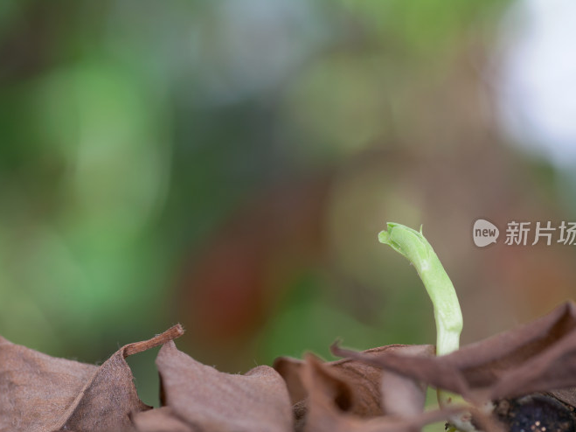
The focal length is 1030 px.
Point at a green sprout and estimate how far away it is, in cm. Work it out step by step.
Location: (432, 283)
Edges: (399, 224), (458, 344)
Apparent span = sqrt((458 - 399)**2 + (344 - 224)**2) = 134 px
True span ~ 2.8 cm
Distance = focal length * true span / apparent span = 1030 * 2.8 / 134 = 21.5 cm
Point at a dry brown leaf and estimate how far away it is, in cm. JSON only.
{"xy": [61, 391], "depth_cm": 22.5}
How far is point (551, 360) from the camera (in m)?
0.186
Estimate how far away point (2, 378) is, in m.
0.231
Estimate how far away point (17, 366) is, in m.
0.232
